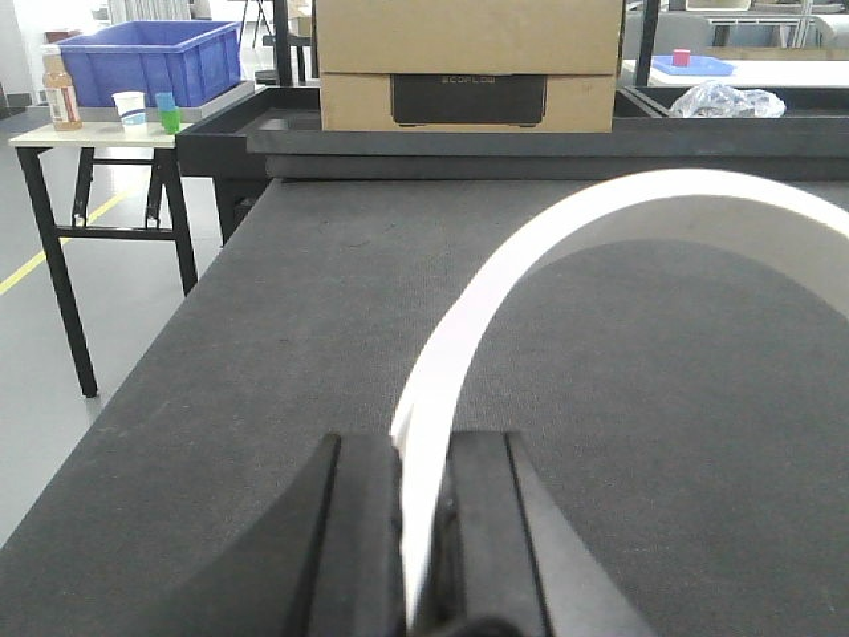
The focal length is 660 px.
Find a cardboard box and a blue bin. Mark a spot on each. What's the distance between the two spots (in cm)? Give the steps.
Cardboard box: at (467, 68), depth ≈ 101.2 cm
Blue bin: at (147, 60), depth ≈ 157.9 cm
Difference across the image ≈ 74.1 cm
Depth difference = 157.9 − 101.2 = 56.7 cm
Total distance = √(difference across the image² + depth difference²) = √(74.1² + 56.7²) = 93.3 cm
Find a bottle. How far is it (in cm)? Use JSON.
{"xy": [60, 93], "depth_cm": 151.6}
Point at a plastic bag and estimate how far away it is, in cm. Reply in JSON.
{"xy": [723, 100], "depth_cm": 172.8}
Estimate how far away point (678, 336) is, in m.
0.624
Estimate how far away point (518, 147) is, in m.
1.032
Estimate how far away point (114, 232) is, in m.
1.575
